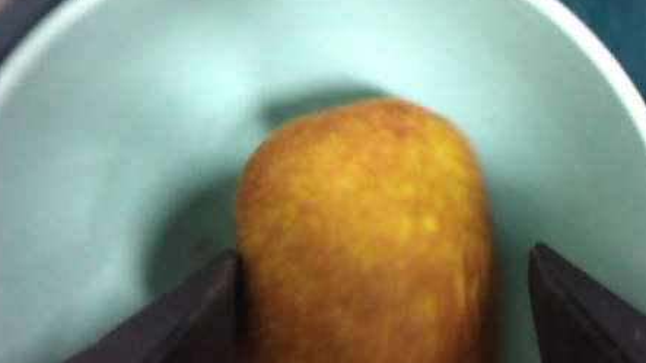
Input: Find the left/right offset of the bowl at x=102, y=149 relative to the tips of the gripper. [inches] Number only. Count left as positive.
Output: 2.4
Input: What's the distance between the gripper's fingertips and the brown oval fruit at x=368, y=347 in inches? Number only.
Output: 0.7
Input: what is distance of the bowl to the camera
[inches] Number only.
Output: 5.5
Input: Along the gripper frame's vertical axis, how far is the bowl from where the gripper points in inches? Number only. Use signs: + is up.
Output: 0.5
